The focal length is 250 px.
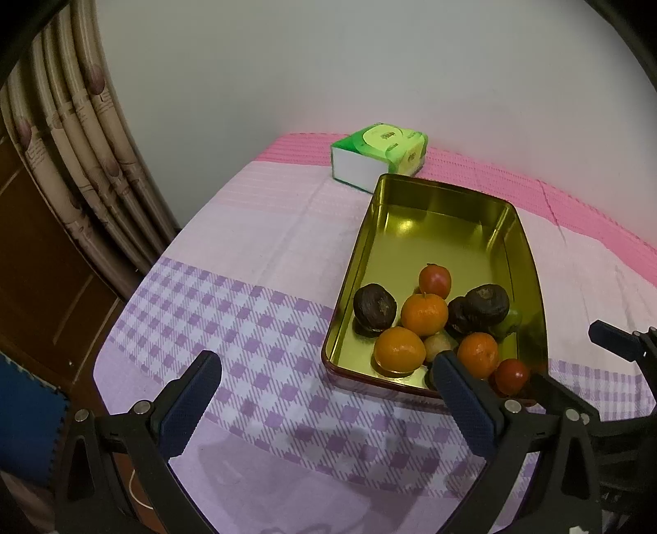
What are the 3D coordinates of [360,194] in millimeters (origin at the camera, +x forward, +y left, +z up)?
(338, -46, 119)

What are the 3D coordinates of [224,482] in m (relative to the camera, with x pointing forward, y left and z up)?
(0.144, 0.084, -0.165)

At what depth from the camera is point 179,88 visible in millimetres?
450

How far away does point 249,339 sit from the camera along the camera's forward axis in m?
0.219

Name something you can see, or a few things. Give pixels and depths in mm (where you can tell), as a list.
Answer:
- gold metal tin (415, 193): 288 mm
- curtain (82, 164)
- green tissue pack (380, 156): 285 mm

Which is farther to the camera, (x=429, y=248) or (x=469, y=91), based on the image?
(x=469, y=91)

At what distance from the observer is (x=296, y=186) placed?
0.362 metres

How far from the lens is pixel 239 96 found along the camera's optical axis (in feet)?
1.490

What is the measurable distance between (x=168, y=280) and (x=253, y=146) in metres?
0.455

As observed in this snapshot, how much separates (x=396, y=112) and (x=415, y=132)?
11.4cm

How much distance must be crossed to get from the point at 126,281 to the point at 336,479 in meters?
1.083

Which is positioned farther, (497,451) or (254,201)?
(254,201)

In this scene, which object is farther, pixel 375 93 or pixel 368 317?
pixel 375 93

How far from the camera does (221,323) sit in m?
0.232

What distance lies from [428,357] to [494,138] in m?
0.443

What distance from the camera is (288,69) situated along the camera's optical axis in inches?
14.94

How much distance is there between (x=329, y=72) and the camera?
0.367m

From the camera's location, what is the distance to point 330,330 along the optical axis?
6.67 inches
